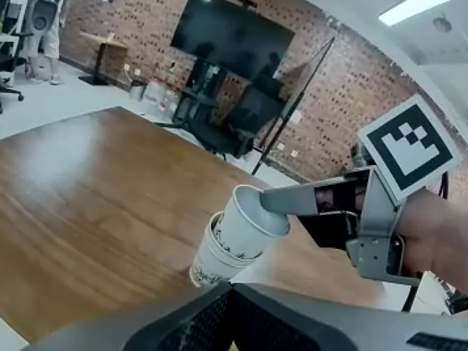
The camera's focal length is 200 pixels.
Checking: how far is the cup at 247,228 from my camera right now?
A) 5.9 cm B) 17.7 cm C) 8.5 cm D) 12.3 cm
B
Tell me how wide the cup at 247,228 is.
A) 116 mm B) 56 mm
B
